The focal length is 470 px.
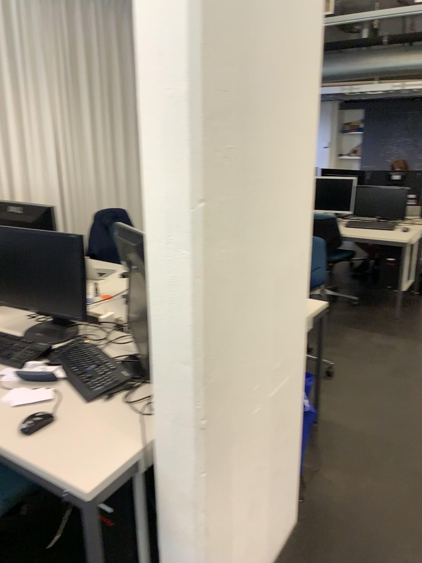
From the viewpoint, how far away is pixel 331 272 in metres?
4.72

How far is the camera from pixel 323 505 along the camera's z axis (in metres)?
2.08

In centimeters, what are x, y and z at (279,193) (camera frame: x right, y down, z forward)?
(20, -24, 139)

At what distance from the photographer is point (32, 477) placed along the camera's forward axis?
4.15ft

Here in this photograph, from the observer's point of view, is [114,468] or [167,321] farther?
[114,468]

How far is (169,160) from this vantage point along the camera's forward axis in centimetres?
102

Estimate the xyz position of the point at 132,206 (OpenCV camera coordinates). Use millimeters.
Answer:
(-830, -727, 4957)

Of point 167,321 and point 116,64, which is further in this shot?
point 116,64

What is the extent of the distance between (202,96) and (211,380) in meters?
0.69

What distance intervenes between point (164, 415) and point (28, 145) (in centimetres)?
321

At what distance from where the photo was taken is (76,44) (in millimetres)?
4051

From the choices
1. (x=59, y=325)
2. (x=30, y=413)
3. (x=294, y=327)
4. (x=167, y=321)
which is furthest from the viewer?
(x=59, y=325)

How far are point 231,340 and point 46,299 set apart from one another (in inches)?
41.9

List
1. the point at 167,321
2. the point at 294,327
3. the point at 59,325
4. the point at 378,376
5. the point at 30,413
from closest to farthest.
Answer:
the point at 167,321, the point at 30,413, the point at 294,327, the point at 59,325, the point at 378,376

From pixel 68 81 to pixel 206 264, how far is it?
3.56 metres

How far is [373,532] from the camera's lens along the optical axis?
6.38 feet

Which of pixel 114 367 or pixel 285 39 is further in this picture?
pixel 114 367

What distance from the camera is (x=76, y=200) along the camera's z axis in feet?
14.1

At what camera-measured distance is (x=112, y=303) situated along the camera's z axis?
2523 mm

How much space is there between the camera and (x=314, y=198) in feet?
16.0

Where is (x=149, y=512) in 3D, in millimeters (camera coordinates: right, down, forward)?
(-182, 711, 1402)

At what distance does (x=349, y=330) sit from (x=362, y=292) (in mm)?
766

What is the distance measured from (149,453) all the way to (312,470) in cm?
121
